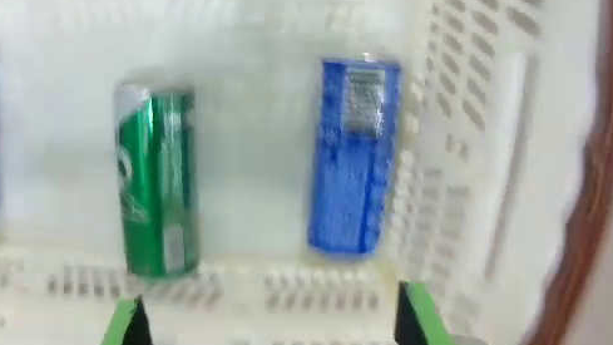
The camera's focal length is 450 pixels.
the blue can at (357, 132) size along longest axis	13 centimeters
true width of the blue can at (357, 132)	5 centimeters
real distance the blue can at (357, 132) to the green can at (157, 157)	12 centimeters
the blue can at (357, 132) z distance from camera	27 centimeters
